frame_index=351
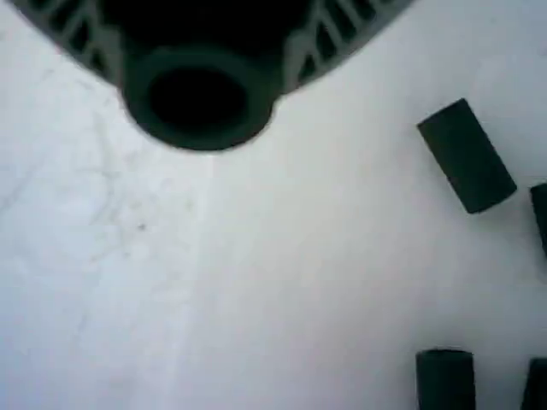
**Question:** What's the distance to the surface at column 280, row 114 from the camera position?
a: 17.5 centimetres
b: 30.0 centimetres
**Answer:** b

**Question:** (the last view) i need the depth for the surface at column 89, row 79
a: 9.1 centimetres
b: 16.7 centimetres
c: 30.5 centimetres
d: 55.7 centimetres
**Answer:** c

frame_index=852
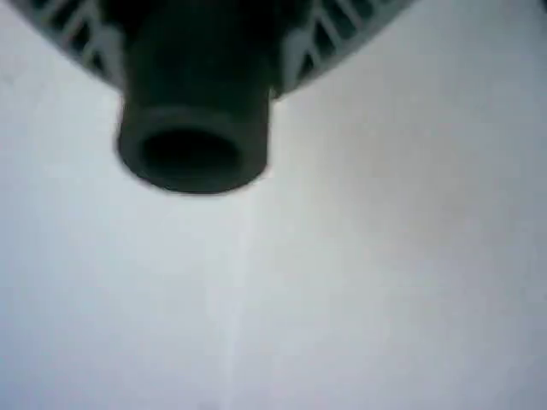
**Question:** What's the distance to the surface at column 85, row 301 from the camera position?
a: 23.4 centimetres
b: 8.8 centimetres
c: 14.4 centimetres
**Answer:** a

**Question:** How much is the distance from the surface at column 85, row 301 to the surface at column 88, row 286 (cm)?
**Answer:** 0.9 centimetres

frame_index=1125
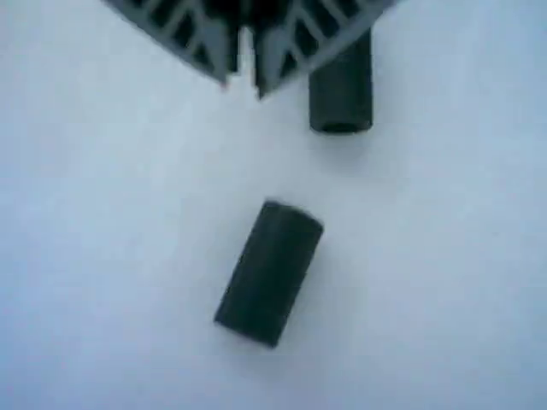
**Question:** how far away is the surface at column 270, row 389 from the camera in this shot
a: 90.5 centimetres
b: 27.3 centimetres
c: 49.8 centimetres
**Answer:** b

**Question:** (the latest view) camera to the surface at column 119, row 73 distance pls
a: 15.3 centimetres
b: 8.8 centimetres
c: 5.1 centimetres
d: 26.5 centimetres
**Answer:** d

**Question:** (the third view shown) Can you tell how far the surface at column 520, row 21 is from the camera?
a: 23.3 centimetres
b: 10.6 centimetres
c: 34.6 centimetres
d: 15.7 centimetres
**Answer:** a

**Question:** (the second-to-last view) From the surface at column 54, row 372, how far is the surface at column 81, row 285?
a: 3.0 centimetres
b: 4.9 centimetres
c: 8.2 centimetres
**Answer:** b

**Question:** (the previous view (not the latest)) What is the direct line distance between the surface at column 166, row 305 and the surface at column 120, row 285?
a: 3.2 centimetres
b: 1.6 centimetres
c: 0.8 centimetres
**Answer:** a

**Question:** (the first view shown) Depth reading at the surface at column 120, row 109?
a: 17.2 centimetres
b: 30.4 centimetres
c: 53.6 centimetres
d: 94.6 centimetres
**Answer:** b

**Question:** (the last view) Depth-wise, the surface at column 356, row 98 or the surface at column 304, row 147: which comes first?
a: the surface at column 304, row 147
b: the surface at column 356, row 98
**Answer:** b

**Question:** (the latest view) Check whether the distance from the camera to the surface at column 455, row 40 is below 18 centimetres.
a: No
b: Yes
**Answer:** a

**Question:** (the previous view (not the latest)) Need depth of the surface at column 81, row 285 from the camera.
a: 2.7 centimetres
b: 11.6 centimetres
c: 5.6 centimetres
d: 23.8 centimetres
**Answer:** d

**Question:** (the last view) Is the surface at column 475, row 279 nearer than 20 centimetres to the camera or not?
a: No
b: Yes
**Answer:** a

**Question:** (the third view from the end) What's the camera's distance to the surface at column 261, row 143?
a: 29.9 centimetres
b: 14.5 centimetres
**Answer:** a

